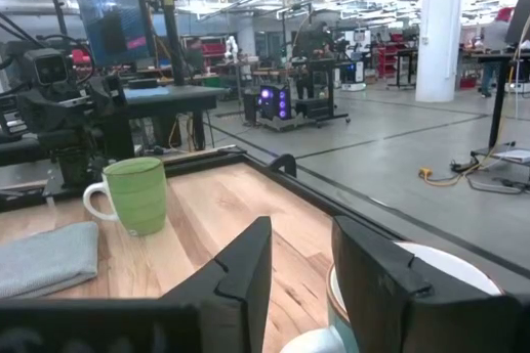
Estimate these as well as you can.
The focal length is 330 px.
On screen, is the green mug located at (132,185) positioned down or up compared with the grey cloth located at (24,269)?

Up

Which horizontal direction in the frame leads the grey cloth located at (24,269) to the green mug located at (132,185)?

Right

